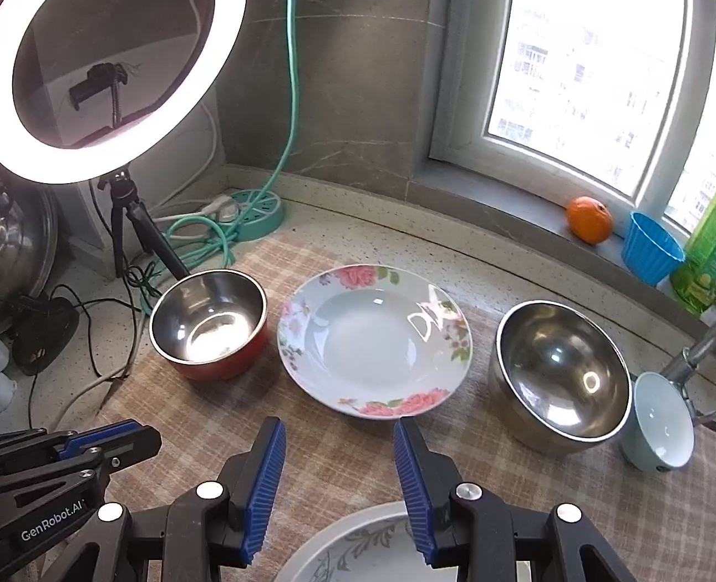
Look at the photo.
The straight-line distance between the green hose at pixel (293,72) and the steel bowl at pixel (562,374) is 42 cm.
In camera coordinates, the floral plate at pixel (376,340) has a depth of 34 cm.
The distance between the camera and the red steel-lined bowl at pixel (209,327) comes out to 32 cm.
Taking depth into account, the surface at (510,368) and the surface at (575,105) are 46 cm apart.
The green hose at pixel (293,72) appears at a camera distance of 32 cm.
